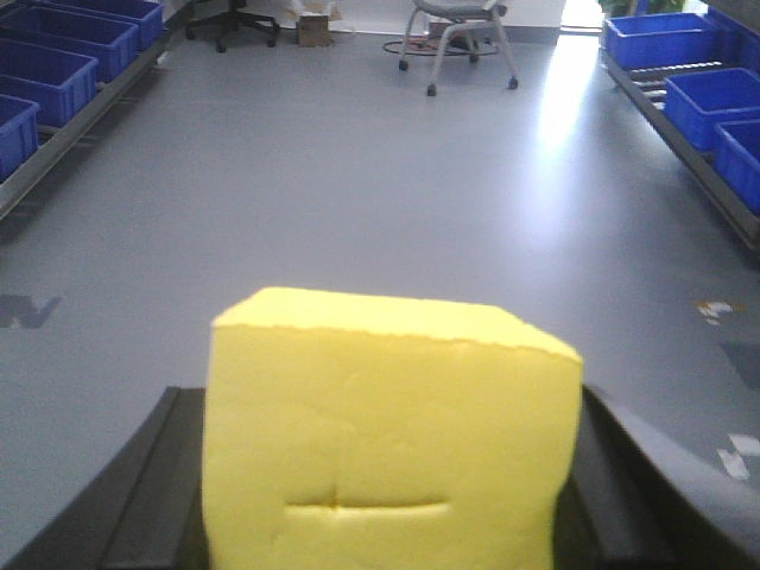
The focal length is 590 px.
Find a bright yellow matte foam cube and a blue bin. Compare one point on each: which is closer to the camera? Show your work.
Bright yellow matte foam cube: pixel (388, 434), depth: about 8.2 cm
Blue bin: pixel (67, 88), depth: about 212.1 cm
Compare the depths: 8.2 < 212.1
Closer to the camera: bright yellow matte foam cube
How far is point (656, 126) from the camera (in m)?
2.480
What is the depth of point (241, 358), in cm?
8.0
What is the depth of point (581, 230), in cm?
214.4
